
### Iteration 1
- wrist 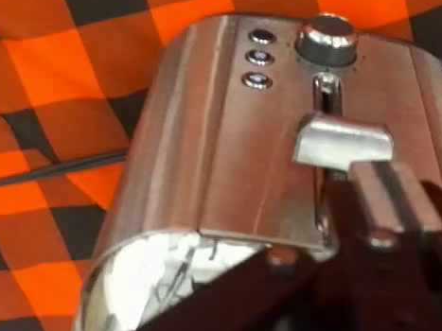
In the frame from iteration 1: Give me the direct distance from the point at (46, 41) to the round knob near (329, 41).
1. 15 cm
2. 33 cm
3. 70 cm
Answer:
1.
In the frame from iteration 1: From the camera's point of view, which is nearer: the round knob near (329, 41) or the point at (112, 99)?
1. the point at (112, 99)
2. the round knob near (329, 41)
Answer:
2.

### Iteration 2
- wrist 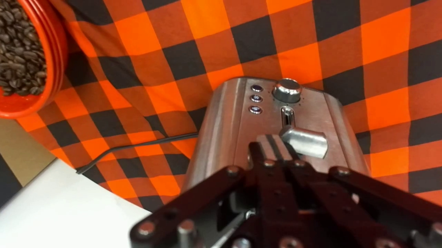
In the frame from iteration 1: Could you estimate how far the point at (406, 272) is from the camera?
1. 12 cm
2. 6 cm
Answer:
1.

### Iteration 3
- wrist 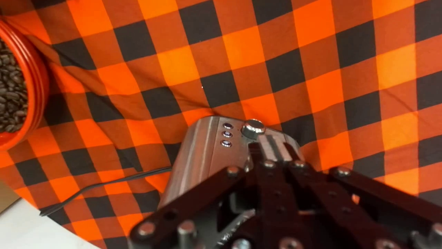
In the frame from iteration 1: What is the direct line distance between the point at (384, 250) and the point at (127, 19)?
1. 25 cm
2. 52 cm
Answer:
1.
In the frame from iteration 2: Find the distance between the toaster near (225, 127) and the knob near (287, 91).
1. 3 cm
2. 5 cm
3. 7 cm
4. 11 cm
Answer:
3.
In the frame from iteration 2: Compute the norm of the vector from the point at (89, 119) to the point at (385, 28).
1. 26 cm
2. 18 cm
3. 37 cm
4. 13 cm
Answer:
3.
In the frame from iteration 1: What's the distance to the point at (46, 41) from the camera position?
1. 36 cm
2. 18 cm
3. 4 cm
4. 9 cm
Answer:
1.
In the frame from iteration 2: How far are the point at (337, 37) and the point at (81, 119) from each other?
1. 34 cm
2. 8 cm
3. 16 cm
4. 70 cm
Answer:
1.
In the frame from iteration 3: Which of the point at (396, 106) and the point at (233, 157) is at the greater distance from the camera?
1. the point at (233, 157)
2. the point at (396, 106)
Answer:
2.
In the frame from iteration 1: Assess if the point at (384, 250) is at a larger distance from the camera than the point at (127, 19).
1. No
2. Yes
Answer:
1.
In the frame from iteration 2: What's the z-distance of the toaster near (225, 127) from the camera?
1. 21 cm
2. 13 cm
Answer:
1.
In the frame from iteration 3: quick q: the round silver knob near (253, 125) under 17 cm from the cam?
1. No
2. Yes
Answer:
1.
